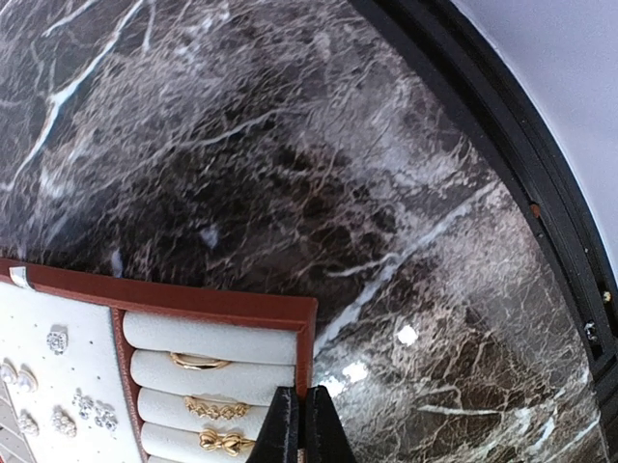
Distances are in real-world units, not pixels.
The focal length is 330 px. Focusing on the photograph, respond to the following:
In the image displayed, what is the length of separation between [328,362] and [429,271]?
0.05 meters

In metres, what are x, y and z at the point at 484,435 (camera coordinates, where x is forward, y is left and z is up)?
(0.124, -0.090, -0.100)

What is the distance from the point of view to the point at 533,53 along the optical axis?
0.12 meters

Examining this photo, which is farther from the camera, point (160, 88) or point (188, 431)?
point (160, 88)

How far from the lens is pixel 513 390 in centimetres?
12.0

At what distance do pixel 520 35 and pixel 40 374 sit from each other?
268mm

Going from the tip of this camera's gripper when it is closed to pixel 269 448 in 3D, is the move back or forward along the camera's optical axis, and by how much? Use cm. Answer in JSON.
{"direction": "back", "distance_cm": 3.1}

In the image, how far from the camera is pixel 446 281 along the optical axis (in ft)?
0.39

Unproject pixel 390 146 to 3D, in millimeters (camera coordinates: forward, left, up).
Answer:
(114, -33, 31)

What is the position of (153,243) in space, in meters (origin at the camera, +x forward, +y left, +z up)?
(0.123, 0.059, -0.004)

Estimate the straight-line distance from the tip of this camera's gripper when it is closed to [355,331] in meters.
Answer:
0.04

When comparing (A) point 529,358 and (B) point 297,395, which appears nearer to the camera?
(B) point 297,395

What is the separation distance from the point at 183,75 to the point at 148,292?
0.08m

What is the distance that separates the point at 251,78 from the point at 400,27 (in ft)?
0.20

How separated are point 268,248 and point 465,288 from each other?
78 mm

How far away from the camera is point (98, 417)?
0.10 m

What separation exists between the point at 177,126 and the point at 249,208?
0.04m

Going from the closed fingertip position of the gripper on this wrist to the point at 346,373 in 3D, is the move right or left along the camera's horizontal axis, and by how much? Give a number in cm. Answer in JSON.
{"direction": "right", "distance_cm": 1.8}

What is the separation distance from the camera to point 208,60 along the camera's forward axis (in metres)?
0.11

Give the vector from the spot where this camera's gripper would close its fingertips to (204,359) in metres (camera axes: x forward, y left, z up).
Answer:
(0.000, 0.030, 0.013)

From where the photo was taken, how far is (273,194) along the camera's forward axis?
118 millimetres

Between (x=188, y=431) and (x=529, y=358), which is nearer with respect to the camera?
(x=188, y=431)

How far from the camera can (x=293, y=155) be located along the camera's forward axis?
11.6 cm

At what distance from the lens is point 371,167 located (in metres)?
0.12

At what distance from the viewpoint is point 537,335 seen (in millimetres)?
117
